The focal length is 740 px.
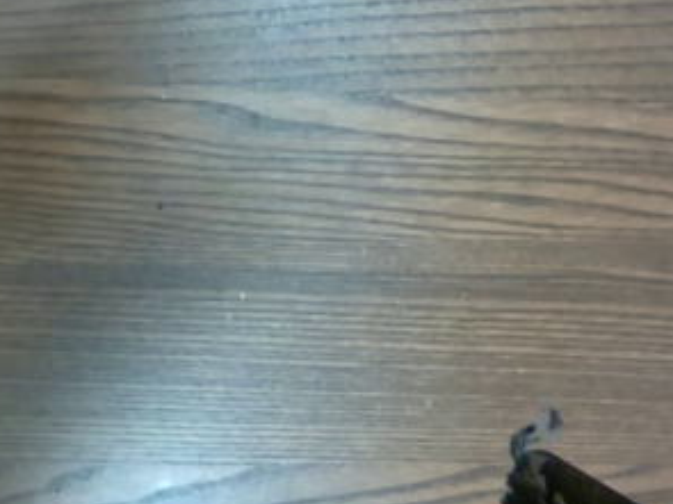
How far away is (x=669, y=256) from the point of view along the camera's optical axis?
1.154 feet

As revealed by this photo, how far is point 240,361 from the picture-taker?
12.52 inches

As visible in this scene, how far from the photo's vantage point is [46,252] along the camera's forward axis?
286mm

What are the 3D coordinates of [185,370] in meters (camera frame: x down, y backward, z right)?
(0.051, -0.313, -0.065)

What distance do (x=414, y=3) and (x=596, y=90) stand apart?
8.5cm

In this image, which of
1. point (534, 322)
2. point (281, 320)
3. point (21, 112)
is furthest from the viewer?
point (534, 322)

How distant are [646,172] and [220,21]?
191 mm

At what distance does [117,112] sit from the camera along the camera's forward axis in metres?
0.279

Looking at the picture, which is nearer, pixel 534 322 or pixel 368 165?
pixel 368 165

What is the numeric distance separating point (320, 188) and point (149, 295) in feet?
0.273

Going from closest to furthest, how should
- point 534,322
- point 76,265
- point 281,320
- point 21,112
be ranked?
1. point 21,112
2. point 76,265
3. point 281,320
4. point 534,322

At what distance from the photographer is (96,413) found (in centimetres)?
30.9

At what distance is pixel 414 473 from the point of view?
351 millimetres

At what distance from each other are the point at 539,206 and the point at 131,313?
17.7 centimetres

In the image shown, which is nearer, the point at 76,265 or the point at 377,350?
the point at 76,265

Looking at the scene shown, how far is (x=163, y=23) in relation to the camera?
0.902ft

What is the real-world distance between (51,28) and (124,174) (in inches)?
2.47

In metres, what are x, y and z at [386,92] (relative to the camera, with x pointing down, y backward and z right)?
(-0.064, -0.303, 0.019)

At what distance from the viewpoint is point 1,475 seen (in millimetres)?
305

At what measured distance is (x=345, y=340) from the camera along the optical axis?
0.327m

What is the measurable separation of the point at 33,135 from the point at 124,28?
0.180 feet

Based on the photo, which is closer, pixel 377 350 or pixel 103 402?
pixel 103 402

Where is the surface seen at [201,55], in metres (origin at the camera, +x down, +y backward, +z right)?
(-0.076, -0.281, -0.052)
